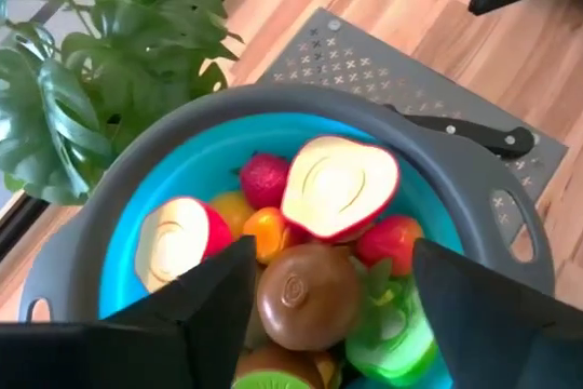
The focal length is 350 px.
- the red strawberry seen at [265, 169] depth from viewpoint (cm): 19.4
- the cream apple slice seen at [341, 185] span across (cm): 5.2
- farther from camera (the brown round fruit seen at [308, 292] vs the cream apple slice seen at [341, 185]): cream apple slice
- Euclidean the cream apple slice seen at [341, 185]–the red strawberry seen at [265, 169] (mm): 45
